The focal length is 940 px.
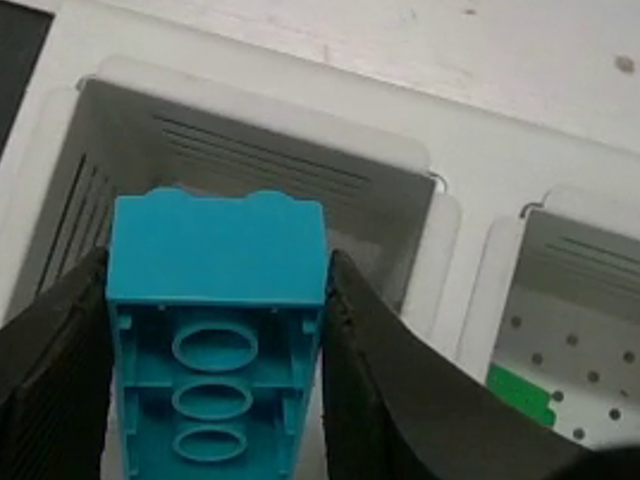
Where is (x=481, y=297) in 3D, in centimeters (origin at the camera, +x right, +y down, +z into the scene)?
(3.0, 1.1, 18.2)

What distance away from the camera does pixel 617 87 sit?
32.3 cm

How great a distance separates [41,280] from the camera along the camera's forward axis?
192 millimetres

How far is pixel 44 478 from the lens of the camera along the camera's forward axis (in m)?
0.096

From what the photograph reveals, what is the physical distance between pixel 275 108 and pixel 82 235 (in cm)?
5.9

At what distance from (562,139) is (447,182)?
0.025m

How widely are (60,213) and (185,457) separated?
5.8cm

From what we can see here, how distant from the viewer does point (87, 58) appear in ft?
0.607

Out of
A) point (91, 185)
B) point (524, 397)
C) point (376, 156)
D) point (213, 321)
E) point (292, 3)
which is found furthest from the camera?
point (292, 3)

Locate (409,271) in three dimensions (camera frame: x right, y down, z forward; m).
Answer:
(0.018, 0.006, 0.190)

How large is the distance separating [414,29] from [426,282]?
6.42 inches

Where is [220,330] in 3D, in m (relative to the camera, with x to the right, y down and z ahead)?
(-0.016, 0.014, 0.147)

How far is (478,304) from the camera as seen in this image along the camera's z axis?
0.181 meters

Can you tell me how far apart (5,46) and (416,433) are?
5.42 inches

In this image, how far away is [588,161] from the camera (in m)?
0.187

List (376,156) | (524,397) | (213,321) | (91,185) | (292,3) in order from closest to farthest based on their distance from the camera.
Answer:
1. (213,321)
2. (376,156)
3. (91,185)
4. (524,397)
5. (292,3)

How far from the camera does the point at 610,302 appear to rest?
0.269 meters

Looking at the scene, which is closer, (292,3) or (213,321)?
(213,321)

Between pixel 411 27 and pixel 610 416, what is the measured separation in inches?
5.57

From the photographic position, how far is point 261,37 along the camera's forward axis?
0.320 m

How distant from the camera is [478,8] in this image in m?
0.325

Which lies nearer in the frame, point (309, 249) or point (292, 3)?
point (309, 249)

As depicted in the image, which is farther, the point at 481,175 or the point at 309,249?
the point at 481,175
